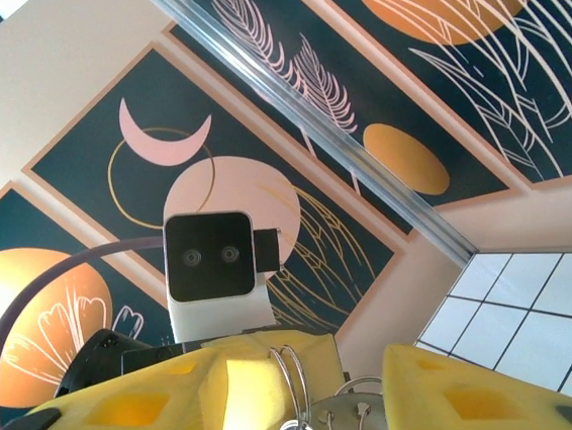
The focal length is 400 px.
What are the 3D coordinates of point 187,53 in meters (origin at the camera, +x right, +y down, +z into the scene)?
(-0.186, -0.306, 0.761)

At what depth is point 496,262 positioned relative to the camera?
67.2 cm

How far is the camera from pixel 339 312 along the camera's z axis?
2.498 ft

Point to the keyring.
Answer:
[294,371]

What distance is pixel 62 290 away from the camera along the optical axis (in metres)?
0.683

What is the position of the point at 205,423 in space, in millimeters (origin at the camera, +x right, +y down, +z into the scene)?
(-15, 39, 74)

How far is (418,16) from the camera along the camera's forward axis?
430 millimetres

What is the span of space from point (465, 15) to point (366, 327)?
0.559 m

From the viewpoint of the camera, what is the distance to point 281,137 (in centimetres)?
77.8

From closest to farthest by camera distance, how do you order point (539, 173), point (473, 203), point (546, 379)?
1. point (546, 379)
2. point (539, 173)
3. point (473, 203)

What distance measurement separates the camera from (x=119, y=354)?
241 millimetres

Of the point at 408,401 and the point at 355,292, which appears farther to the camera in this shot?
the point at 355,292

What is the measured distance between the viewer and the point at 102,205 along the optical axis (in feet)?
2.325

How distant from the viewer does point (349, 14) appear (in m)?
0.500

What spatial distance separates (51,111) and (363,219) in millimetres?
602

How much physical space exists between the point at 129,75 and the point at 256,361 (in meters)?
0.748

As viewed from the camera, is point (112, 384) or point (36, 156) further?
point (36, 156)

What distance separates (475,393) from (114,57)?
81.7cm
